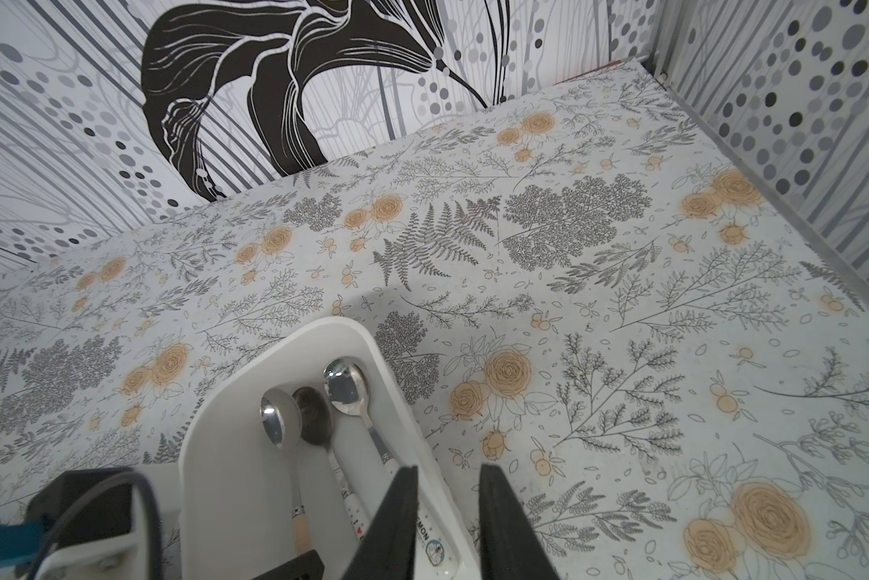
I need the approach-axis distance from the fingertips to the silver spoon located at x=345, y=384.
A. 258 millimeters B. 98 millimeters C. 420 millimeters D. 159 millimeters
D. 159 millimeters
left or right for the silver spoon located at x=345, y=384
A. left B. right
A. left
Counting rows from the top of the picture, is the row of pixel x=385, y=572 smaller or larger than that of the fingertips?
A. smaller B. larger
B. larger
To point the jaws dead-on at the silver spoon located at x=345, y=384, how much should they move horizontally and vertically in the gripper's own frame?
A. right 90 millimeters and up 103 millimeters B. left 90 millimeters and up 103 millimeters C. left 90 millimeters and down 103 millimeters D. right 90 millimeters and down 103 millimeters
C. left 90 millimeters and down 103 millimeters
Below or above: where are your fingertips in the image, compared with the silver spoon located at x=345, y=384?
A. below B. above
A. below
